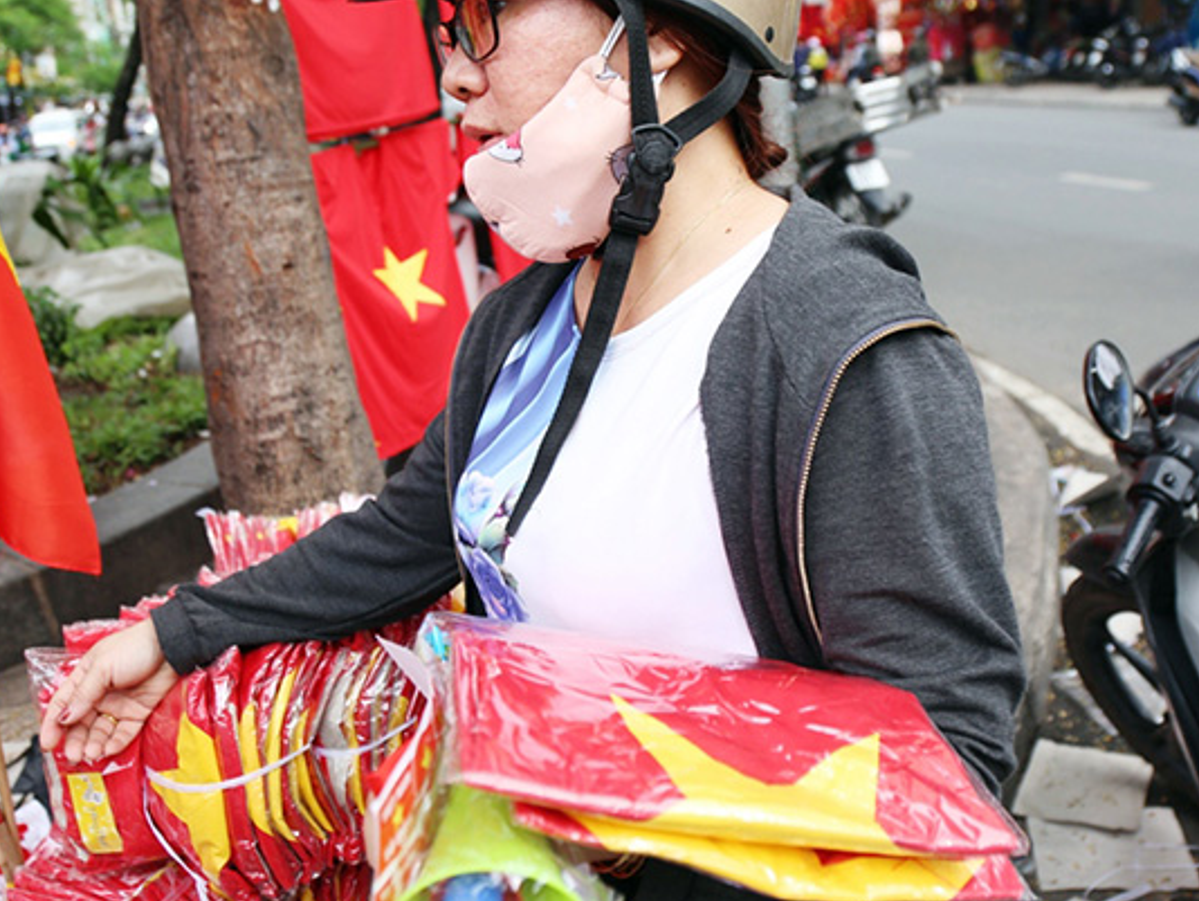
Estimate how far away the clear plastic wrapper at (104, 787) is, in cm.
146.1
